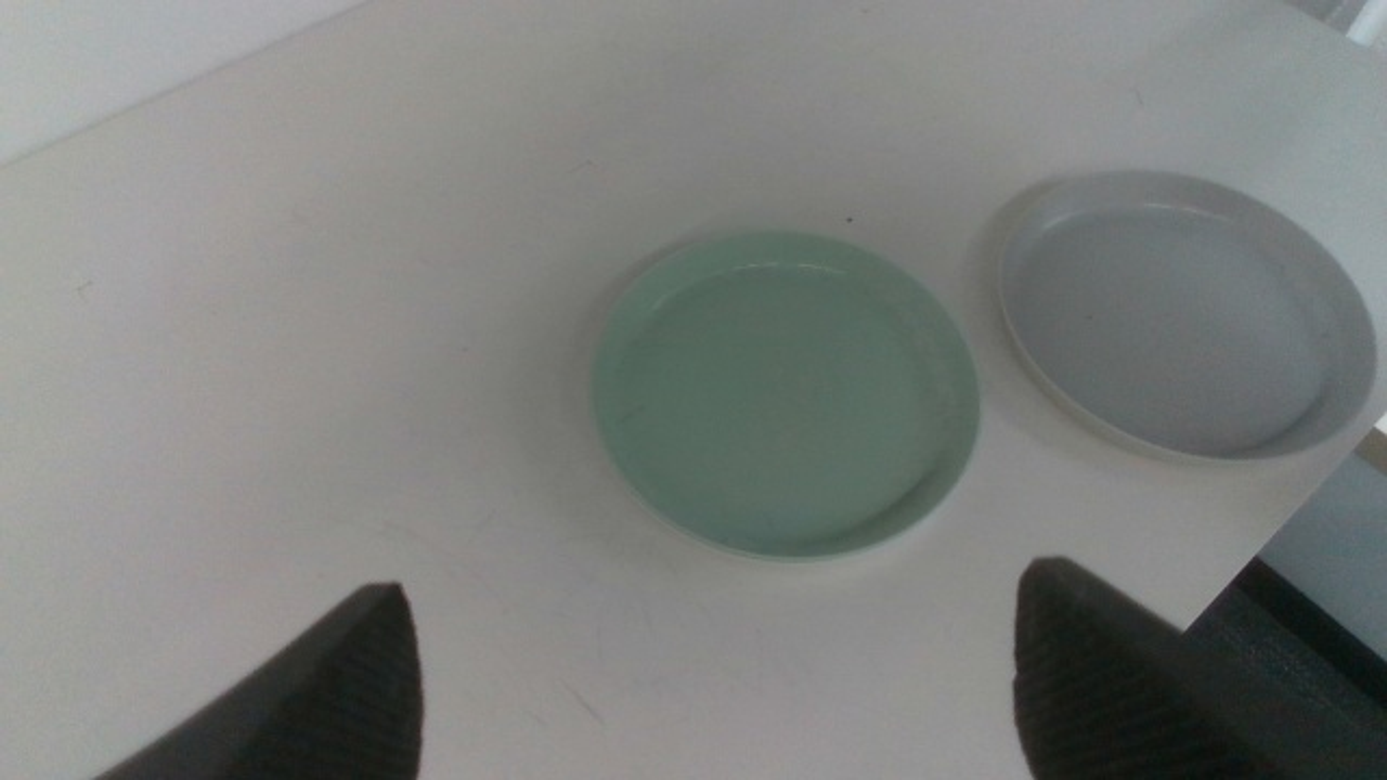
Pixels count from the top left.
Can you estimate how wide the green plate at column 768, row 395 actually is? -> 17.9 cm.
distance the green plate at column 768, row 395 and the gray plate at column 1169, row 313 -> 21.4 cm.
